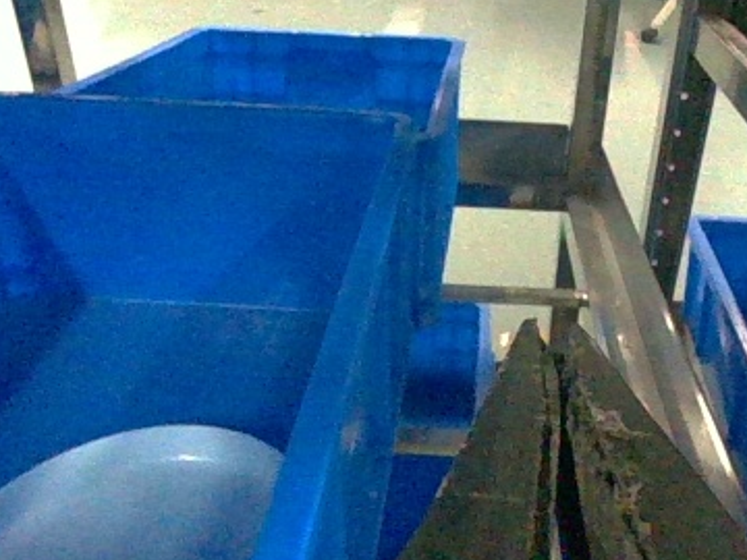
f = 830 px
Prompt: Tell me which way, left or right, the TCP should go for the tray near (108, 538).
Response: left

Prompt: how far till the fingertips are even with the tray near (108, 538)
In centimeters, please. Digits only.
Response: 19.2

